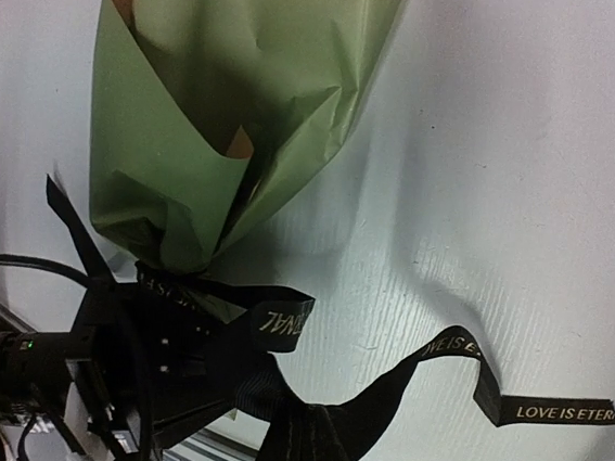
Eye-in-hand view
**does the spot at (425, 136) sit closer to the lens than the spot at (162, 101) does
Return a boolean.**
False

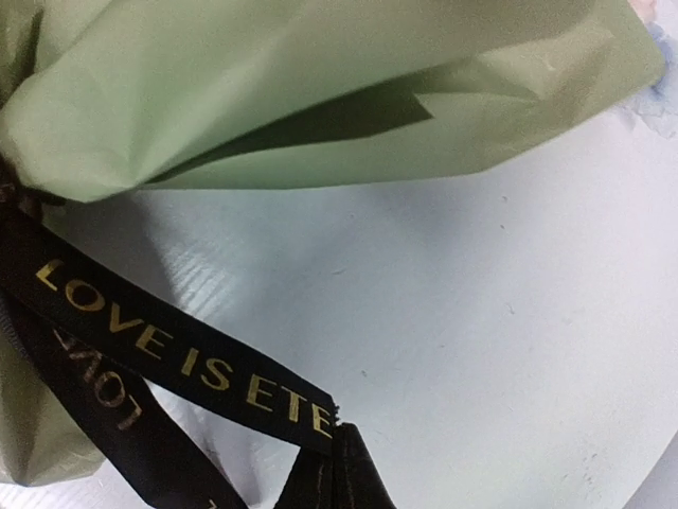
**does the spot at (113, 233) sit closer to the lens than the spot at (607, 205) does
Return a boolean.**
True

